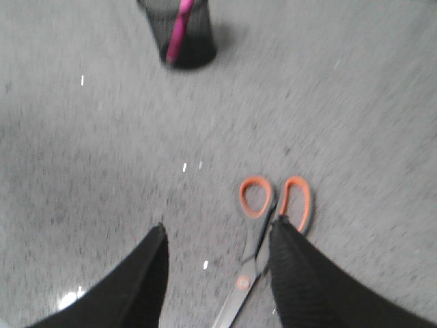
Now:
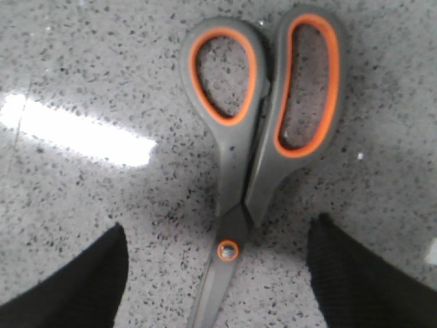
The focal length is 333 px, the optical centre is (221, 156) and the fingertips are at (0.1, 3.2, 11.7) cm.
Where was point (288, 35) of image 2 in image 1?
[285, 184]
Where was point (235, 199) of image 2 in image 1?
[250, 252]
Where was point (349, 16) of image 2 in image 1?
[316, 184]
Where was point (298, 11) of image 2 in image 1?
[291, 177]
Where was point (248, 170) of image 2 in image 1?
[260, 241]
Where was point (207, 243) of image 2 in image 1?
[233, 282]
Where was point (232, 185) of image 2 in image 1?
[250, 246]
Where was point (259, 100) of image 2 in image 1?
[269, 207]
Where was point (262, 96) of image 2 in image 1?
[272, 207]
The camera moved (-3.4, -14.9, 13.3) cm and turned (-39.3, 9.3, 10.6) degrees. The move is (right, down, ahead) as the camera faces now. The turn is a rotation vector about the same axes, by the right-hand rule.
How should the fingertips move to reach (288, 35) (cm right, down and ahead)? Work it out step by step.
In image 1: (285, 184)
Lens distortion: small
With the camera's turn undone = (285, 184) rotated by (39.3, -9.3, -10.6) degrees = (216, -80)
Parallax in y = -80 - 35 = -115 px
Pixels from centre = -80 - 156 = -236 px
Depth = (focal length * move down - pixels from centre * move ahead) / parallax = (333 * (-14.9) - (-236) * 13.3) / (-115) = (-4961.7 - (-3138.8)) / (-115) = -1822.9 / (-115) = 15.9 cm
Right of the camera = (x - centre x) * depth / focal length = (288 - 221) * 15.9 / 333 = 3.2 cm
Down from the camera = (y - centre y) * depth / focal length = (35 - 156) * 15.9 / 333 = -5.8 cm
Offset = (right, down, depth) - fingertips = (3.2, -5.8, 15.9) - (0.1, 3.2, 11.7) = (3.1, -9.0, 4.2) cm
Would the fingertips close on that exact spot? no
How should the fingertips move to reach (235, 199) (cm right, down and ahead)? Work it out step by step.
In image 1: (250, 252)
Lens distortion: small
With the camera's turn undone = (250, 252) rotated by (39.3, -9.3, -10.6) degrees = (189, 12)
Parallax in y = 12 - 199 = -187 px
Pixels from centre = 12 - 156 = -144 px
Depth = (focal length * move down - pixels from centre * move ahead) / parallax = (333 * (-14.9) - (-144) * 13.3) / (-187) = (-4961.7 - (-1915.2)) / (-187) = -3046.5 / (-187) = 16.3 cm
Right of the camera = (x - centre x) * depth / focal length = (235 - 221) * 16.3 / 333 = 0.7 cm
Down from the camera = (y - centre y) * depth / focal length = (199 - 156) * 16.3 / 333 = 2.1 cm
Offset = (right, down, depth) - fingertips = (0.7, 2.1, 16.3) - (0.1, 3.2, 11.7) = (0.6, -1.1, 4.6) cm
Would the fingertips close on that exact spot? no
